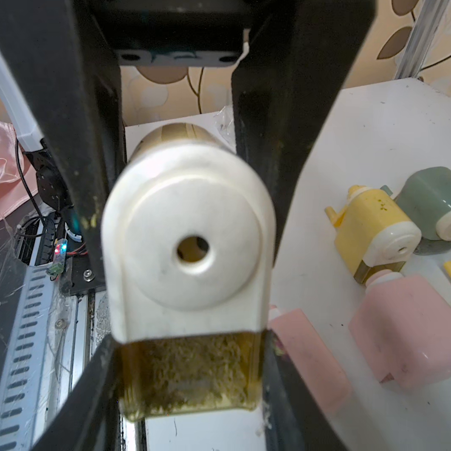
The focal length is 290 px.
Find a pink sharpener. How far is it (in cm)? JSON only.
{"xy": [416, 342], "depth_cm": 21.8}
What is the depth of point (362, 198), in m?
0.31
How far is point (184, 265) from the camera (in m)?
0.07
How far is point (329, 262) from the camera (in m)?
0.35
